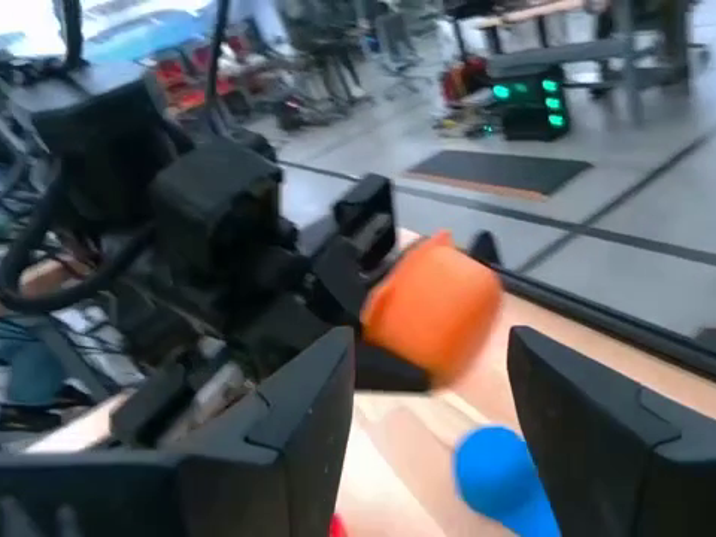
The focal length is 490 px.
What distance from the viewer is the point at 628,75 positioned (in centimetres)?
299.0

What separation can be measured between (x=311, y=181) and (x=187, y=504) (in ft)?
14.493

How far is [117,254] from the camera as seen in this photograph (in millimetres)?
262

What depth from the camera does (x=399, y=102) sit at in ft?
18.653

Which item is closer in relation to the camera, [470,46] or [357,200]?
[357,200]

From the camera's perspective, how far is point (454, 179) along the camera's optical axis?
11.165ft

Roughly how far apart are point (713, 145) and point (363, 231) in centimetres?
295.5

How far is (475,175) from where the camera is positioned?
330.9 cm

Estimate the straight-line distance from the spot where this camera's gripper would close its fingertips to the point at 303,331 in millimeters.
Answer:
123

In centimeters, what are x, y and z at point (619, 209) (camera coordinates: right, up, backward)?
(128.4, 28.9, -227.2)

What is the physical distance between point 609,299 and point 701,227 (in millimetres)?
582

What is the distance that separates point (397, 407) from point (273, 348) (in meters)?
0.305

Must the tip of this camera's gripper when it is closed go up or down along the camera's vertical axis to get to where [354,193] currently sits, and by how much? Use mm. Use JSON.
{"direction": "up", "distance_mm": 60}

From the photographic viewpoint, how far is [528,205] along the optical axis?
104.62 inches

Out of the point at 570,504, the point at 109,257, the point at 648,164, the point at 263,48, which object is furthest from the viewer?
the point at 263,48

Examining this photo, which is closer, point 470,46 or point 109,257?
point 109,257

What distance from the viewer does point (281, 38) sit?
5.405m

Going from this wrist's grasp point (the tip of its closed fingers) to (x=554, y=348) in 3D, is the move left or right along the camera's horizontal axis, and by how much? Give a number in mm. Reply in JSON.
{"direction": "right", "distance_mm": 19}

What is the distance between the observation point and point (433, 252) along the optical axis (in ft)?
0.734

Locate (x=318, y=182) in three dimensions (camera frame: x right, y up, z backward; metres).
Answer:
(-0.333, 0.742, -4.235)

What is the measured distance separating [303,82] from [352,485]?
5.777m

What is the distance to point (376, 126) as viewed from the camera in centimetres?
523.7

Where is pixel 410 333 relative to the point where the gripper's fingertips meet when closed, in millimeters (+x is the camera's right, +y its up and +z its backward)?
(4, -10, -100)

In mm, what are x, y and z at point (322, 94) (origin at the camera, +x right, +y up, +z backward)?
(-406, 2062, -5786)

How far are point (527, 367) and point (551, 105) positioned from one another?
12.227 ft

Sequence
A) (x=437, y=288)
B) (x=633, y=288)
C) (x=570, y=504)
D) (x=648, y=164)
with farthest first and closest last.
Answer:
1. (x=648, y=164)
2. (x=633, y=288)
3. (x=437, y=288)
4. (x=570, y=504)

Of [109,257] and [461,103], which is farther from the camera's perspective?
[461,103]
